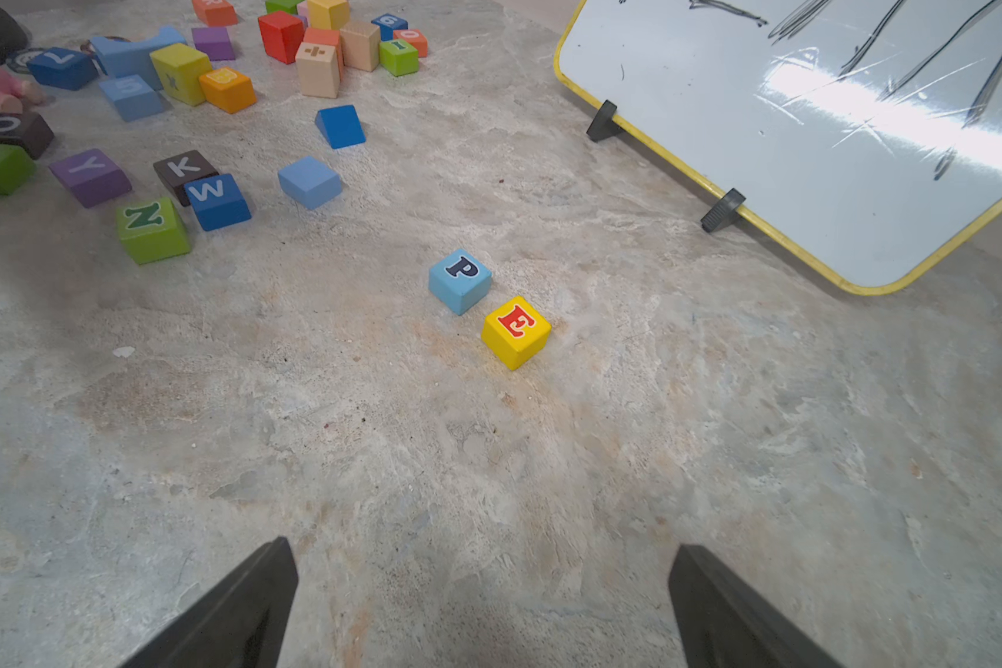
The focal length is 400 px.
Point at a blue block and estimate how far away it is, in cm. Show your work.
Position in the image: (460, 279)
Endpoints: (440, 261), (479, 300)
Size in pixels = √((479 - 440)² + (300 - 261)²) = 55 px
Actual size ≈ 3.4 cm
Distance from the camera = focal length · actual size / size in pixels = 400 · 3.4 / 55 = 24.7 cm
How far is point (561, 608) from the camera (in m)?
0.173
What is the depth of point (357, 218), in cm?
29.4
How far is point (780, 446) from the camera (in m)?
0.231
